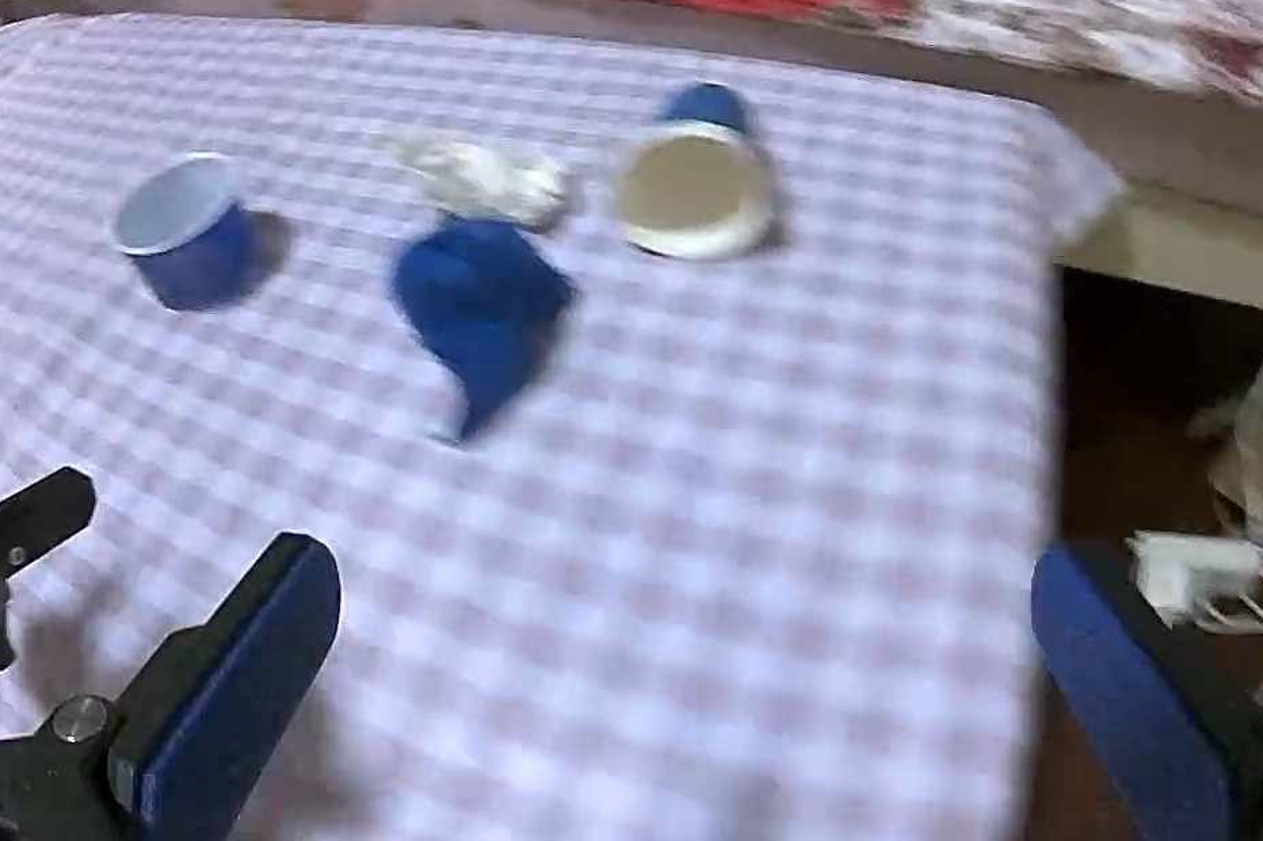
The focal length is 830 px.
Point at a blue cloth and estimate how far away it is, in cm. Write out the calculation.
Position in the image: (481, 293)
Endpoints: (407, 248), (531, 379)
Apparent size = sqrt((531 - 407)**2 + (379 - 248)**2) = 180 px
Physical size ~ 7.7 cm
Depth = focal length * physical size / apparent size = 830 * 7.7 / 180 = 35.5 cm
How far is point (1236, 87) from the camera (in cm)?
46.5
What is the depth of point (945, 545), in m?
0.287
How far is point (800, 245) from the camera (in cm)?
41.0
